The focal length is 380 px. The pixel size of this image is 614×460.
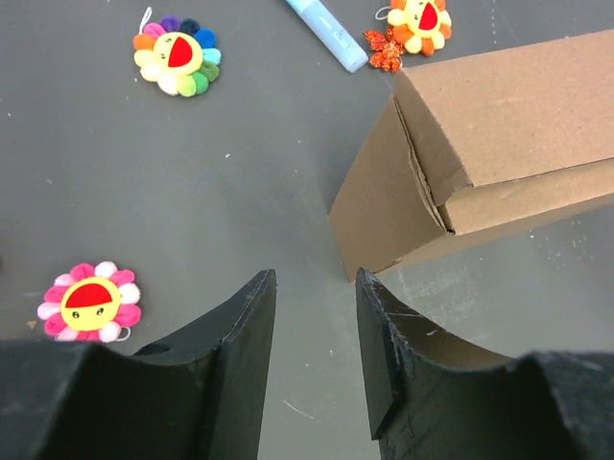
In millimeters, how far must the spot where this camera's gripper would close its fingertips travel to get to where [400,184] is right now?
58

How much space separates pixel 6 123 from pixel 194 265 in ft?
0.65

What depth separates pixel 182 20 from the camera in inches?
13.46

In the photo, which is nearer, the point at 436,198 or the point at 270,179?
the point at 436,198

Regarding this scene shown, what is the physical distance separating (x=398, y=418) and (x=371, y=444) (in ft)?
0.84

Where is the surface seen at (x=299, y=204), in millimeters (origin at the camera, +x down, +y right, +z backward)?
(-22, -10, -320)

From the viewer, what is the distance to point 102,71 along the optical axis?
325 millimetres

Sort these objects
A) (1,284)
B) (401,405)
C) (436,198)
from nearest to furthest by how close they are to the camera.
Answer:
1. (401,405)
2. (436,198)
3. (1,284)

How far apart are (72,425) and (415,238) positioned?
15.0 cm

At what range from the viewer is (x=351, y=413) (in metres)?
0.29

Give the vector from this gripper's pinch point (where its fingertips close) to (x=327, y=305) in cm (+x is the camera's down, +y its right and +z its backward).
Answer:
(4.2, 1.2, -15.7)

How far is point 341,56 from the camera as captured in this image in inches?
13.42

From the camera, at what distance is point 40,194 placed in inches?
11.79

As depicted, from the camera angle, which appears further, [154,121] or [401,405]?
[154,121]

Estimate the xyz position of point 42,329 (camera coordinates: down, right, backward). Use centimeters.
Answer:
(7.4, -20.3, -28.0)

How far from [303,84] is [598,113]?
0.25 m

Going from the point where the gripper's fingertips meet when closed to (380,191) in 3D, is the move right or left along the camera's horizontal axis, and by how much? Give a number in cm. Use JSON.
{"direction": "right", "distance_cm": 3.4}

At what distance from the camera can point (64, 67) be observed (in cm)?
32.2

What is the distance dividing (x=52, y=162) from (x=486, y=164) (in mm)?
329

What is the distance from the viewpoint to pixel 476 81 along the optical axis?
0.14 m

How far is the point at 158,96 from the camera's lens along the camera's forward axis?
1.069ft

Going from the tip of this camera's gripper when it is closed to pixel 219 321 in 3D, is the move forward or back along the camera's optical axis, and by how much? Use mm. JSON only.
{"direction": "back", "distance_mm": 56}

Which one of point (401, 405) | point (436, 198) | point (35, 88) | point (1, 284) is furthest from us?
point (35, 88)

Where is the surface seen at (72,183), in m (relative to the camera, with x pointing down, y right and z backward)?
(-0.039, -0.196, -0.304)

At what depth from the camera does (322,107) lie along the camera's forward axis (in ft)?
1.11

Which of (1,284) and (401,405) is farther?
(1,284)

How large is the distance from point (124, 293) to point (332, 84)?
0.823 feet
